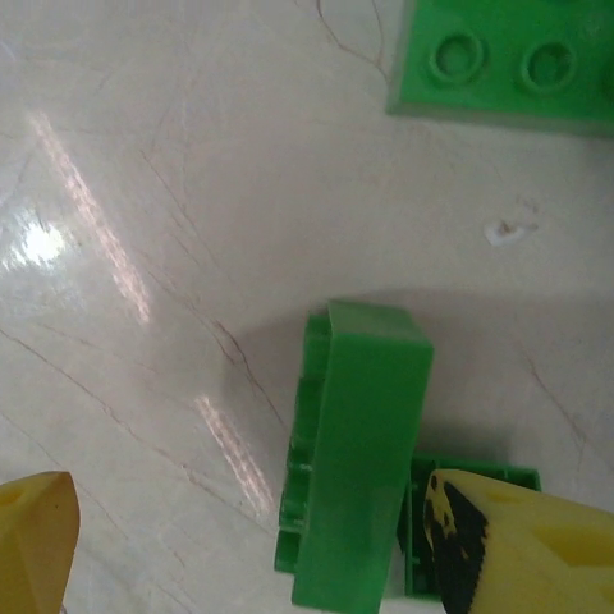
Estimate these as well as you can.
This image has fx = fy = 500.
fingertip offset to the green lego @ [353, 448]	21 mm right, then 4 mm up, then 9 mm forward
